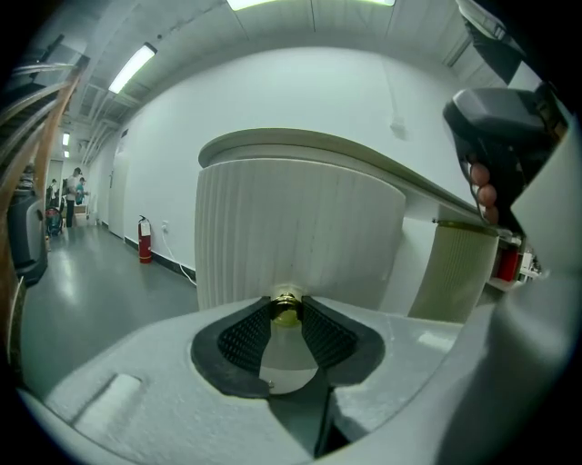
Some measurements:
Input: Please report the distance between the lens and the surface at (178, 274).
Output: Close to 40.3 in.
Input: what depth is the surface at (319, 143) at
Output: 5.5 in.
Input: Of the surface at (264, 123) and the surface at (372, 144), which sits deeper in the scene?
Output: The surface at (264, 123) is the farther one.
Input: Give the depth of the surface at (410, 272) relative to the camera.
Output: It's roughly 27.3 in from the lens.
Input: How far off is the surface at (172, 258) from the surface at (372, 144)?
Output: That's roughly 71.4 in.
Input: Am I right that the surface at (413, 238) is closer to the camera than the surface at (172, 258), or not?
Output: Yes.
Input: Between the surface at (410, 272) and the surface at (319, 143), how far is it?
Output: approx 39.2 in
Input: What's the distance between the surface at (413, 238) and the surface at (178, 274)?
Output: Around 72.5 in.
